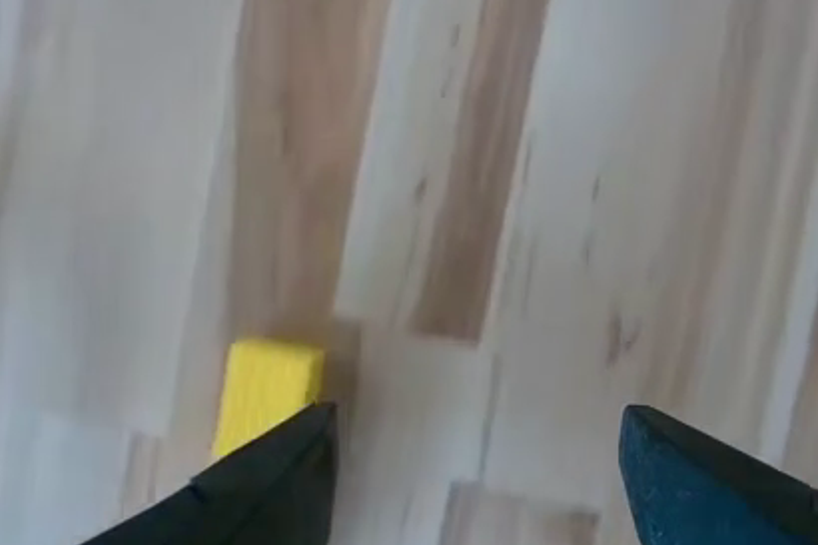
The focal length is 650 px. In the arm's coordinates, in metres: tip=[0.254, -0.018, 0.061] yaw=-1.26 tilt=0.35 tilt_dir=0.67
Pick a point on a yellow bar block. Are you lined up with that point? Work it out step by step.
Yellow bar block: at (272, 394)
Where the gripper would land: (502, 386)
Gap right in the image ≈ -0.063 m
Gap up in the image ≈ -0.002 m
Image right, in the arm's axes = (cos(yaw), sin(yaw)) = (cos(-1.26), sin(-1.26)) = (0.306, -0.952)
Image up, in the arm's axes = (-sin(yaw), cos(yaw)) = (0.952, 0.306)
Move = gap right * image right + gap up * image up = -0.063 * (0.306, -0.952) + (-0.002) * (0.952, 0.306) = (-0.021, 0.059) m
Target = tip + move = (0.254, -0.018) + (-0.021, 0.059) = (0.233, 0.041) m
Length of the move = sqrt((-0.021)^2 + 0.059^2) = 0.063 m
Lined up (within 0.02 m)? 0.063 >= 0.02, so no
